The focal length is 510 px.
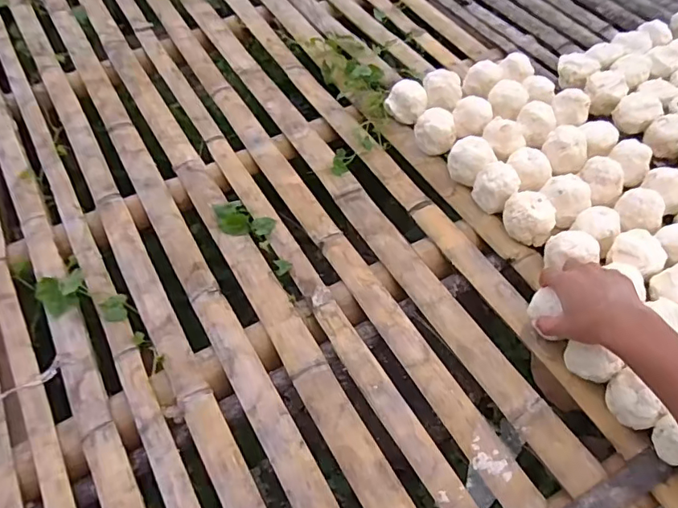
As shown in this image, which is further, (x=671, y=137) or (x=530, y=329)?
(x=671, y=137)

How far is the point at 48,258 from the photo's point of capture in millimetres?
858

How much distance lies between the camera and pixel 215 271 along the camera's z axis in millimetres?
790

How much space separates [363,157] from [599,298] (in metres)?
0.50

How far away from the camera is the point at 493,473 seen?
0.54 meters

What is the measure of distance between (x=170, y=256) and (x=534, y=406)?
0.57m

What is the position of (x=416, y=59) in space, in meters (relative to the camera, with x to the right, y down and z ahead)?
(0.163, -0.384, 1.046)

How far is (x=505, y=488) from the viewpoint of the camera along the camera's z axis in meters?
0.53

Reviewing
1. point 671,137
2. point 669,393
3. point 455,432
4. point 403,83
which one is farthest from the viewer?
point 403,83

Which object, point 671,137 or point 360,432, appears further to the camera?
point 671,137

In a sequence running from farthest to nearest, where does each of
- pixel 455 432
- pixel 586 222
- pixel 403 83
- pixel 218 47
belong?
pixel 218 47
pixel 403 83
pixel 586 222
pixel 455 432

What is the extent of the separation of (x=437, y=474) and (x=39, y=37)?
4.116 feet

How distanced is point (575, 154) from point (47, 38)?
1.14 metres

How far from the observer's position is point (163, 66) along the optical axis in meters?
1.15

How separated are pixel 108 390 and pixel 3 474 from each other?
137mm

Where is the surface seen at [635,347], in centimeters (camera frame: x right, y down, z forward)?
(27.8, 8.7, 43.5)

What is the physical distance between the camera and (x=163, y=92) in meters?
1.10

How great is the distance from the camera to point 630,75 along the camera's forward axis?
85.4 centimetres

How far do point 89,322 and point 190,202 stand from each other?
247 millimetres

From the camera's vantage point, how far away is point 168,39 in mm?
1207

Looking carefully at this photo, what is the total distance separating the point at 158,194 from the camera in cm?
91.4

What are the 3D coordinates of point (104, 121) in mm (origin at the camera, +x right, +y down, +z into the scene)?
(-423, -239, 1056)

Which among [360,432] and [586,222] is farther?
[586,222]
